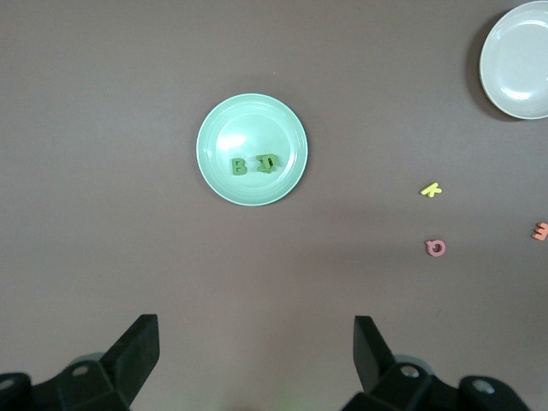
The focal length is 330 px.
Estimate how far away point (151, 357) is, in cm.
14.5
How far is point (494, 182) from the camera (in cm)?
63.4
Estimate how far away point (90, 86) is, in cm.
60.2
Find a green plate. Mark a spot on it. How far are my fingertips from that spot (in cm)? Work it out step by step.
Where the fingertips would meet: pixel (255, 334), depth: about 16.4 cm
Green plate: pixel (252, 147), depth: about 61.7 cm
Forward = object depth - fingertip depth = 61.7 - 16.4 = 45.3 cm
Right of the fingertips: about -3.5 cm
Down from the fingertips: about -17.6 cm
Straight-line distance = sqrt(forward^2 + right^2 + down^2) = sqrt(45.3^2 + (-3.5)^2 + (-17.6)^2) = 48.7 cm
